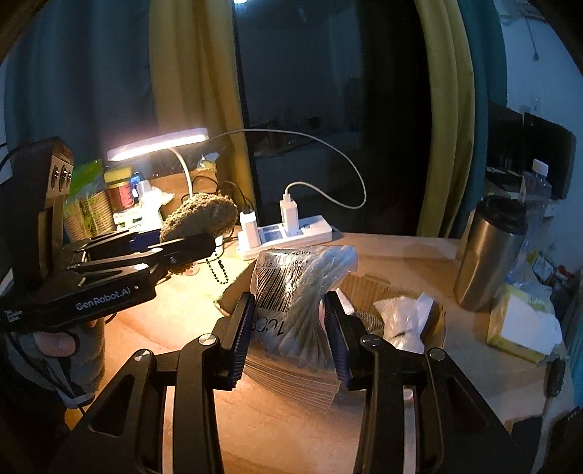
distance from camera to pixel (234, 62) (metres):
0.39
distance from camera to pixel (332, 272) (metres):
0.12
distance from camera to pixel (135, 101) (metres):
0.44
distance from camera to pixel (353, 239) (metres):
0.46
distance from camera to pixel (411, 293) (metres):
0.23
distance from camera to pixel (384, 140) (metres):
0.75
